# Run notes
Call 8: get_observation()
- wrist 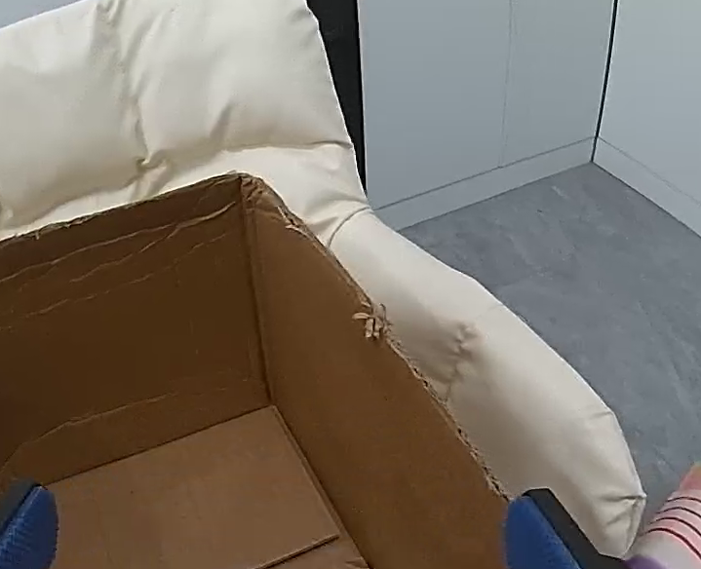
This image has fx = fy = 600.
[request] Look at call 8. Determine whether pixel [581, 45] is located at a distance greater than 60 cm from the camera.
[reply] Yes.
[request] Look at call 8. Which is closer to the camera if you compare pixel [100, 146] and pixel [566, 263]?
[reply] pixel [100, 146]
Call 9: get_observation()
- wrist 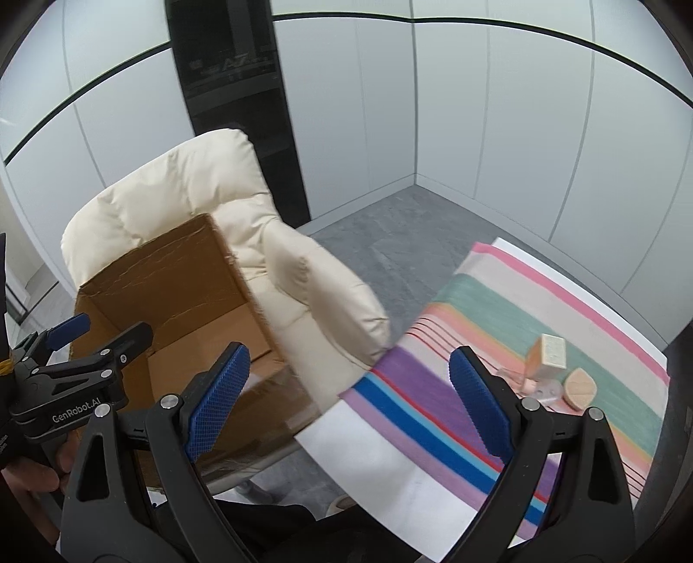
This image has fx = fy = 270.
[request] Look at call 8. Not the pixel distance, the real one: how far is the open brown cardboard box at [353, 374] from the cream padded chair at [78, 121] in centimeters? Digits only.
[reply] 33.4
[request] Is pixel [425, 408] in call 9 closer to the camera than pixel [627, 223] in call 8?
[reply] Yes.
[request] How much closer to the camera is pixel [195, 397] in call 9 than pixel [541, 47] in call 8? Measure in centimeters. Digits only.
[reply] 117.9
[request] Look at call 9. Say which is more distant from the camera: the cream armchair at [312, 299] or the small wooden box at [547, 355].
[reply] cream armchair
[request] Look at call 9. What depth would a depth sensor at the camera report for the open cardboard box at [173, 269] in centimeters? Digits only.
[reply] 37.9
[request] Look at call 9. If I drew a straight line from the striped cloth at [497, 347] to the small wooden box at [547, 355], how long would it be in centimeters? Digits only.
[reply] 8.7
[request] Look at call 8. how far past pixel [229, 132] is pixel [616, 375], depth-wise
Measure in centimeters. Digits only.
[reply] 53.5
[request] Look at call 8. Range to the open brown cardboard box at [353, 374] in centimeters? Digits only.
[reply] 28.8
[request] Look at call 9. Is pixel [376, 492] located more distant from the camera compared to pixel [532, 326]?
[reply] No.
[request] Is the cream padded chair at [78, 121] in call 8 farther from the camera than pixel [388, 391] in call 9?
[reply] Yes.
